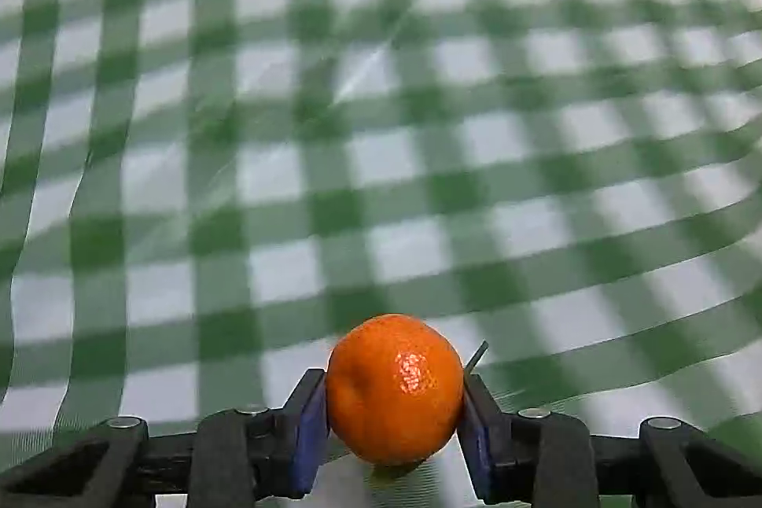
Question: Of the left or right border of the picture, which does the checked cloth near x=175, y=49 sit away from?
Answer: Right.

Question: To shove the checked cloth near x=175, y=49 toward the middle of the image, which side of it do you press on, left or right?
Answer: Left.

